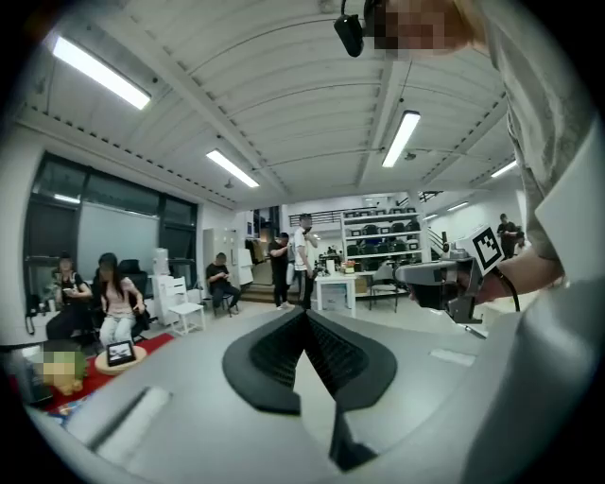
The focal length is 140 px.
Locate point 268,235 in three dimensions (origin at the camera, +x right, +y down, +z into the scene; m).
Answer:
(-1.393, -0.094, 6.058)

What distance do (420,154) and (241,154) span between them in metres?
3.503

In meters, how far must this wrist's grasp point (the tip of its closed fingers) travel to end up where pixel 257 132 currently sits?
2.396

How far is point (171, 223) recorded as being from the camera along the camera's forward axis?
2625mm

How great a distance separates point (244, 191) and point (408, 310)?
15.448 ft

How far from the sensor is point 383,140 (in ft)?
6.433

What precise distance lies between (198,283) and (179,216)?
1730 mm

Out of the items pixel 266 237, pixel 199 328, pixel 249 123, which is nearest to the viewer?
pixel 249 123

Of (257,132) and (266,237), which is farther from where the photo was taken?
(266,237)

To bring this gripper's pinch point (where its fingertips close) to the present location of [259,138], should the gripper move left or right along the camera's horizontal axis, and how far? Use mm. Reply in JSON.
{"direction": "left", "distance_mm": 651}

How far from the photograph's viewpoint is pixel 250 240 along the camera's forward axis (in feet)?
15.682

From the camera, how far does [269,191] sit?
389.2 centimetres

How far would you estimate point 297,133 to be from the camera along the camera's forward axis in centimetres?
187.9

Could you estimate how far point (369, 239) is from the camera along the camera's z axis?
353.5 cm

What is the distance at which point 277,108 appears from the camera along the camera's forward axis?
139.1 centimetres

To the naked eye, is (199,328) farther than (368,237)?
No

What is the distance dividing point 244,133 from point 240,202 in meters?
2.966

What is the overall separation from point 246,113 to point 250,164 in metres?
1.181

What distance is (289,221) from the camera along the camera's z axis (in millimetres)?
6353

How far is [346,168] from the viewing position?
2931mm

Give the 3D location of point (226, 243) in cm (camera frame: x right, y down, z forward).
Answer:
(-196.6, 14.2, 349.9)

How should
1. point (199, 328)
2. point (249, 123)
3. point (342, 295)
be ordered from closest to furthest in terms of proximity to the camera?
1. point (249, 123)
2. point (199, 328)
3. point (342, 295)

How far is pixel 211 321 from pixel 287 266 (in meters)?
1.800

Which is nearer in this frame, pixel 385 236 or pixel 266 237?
pixel 385 236

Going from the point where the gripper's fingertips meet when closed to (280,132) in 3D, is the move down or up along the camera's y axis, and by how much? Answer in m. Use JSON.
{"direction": "up", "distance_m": 1.618}

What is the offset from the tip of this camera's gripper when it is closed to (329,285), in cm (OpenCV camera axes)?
(70.0, 115.4, 333.5)

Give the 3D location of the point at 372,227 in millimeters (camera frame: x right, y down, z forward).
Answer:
(1660, -248, 3096)
